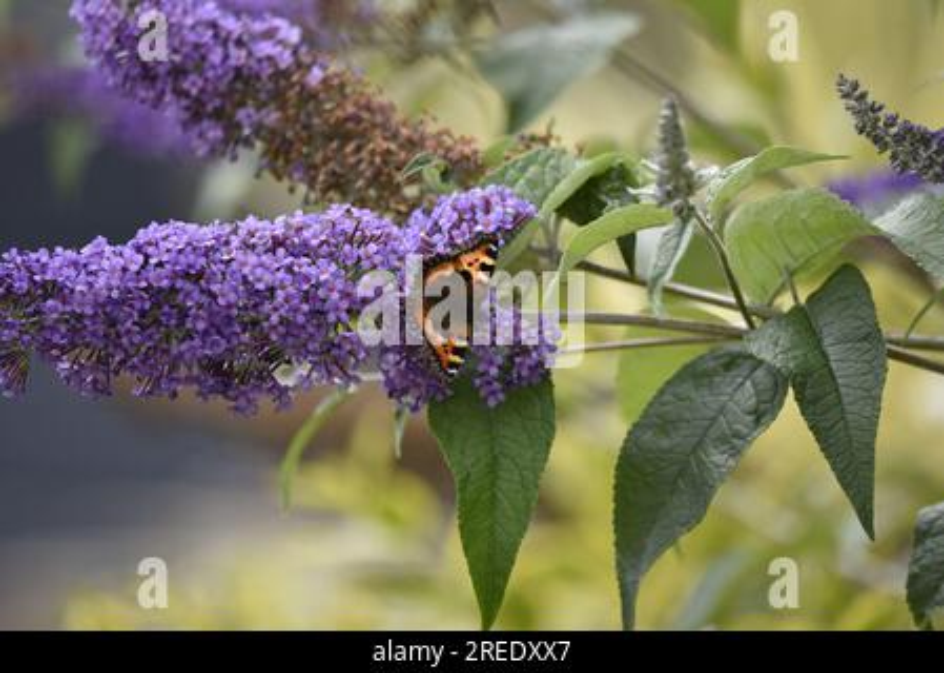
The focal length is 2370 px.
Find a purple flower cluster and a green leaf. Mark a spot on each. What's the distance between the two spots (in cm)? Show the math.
Purple flower cluster: at (493, 354), depth ≈ 78.8 cm
Green leaf: at (686, 455), depth ≈ 77.0 cm
Difference in the image plane ≈ 7.1 cm
Depth difference = 78.8 - 77.0 = 1.8 cm
Total distance = √(difference in the image plane² + depth difference²) = √(7.1² + 1.8²) = 7.3 cm
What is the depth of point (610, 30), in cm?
111.7
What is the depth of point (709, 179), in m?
0.785
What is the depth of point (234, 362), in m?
0.781
